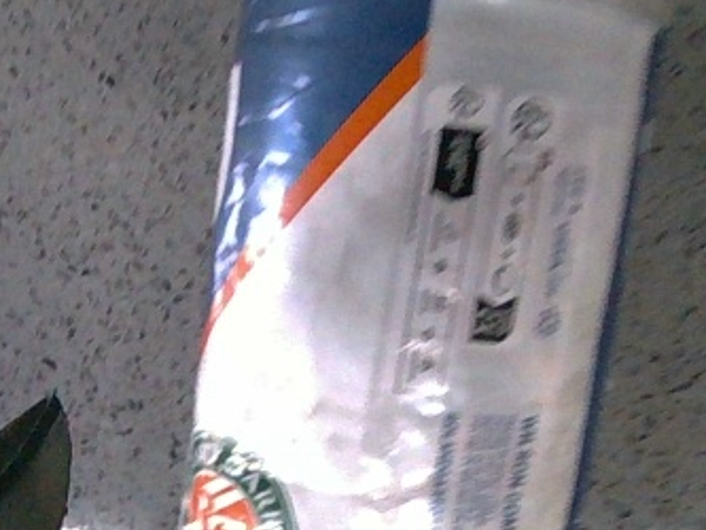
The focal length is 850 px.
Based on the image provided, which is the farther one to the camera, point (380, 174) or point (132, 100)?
point (132, 100)

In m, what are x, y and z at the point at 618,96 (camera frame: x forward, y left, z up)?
(0.125, -0.039, 0.025)

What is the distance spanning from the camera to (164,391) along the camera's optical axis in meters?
0.209

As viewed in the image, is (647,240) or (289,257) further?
(647,240)

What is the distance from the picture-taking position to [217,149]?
0.200m

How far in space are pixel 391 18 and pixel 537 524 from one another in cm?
8.1

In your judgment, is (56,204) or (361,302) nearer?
(361,302)

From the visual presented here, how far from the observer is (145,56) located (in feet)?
0.660

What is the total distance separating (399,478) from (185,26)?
0.124 meters

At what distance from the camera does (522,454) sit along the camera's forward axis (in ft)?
0.425

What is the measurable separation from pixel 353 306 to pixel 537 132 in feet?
0.118

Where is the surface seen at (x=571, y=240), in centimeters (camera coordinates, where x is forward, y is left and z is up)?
(12.5, -3.2, 0.4)

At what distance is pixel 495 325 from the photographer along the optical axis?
12.3 centimetres

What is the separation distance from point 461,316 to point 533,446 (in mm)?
25

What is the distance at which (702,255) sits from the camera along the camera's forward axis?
181mm

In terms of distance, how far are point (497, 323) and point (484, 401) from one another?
12 millimetres

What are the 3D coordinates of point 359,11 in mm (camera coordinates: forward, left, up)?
(115, -1, 35)

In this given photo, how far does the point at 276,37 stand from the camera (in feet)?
0.394

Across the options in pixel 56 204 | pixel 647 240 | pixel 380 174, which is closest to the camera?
pixel 380 174

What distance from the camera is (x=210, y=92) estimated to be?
0.652ft

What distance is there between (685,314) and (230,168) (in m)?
0.108

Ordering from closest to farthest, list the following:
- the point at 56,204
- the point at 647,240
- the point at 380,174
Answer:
1. the point at 380,174
2. the point at 647,240
3. the point at 56,204

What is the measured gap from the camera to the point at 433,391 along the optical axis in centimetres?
12.2
